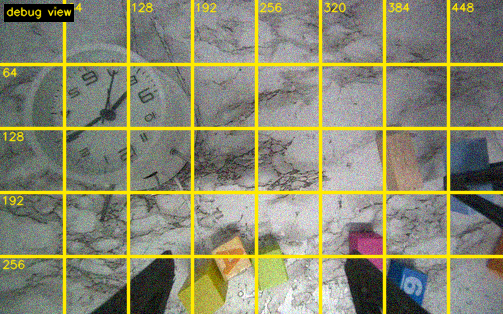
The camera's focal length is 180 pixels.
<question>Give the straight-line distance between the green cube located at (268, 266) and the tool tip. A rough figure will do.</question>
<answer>That's about 3in.</answer>
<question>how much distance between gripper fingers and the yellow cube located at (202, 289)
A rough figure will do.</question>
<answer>4in away.</answer>
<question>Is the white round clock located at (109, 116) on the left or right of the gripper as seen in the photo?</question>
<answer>Left for the white round clock located at (109, 116).</answer>
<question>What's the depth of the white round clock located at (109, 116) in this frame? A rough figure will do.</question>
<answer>5in or so.</answer>
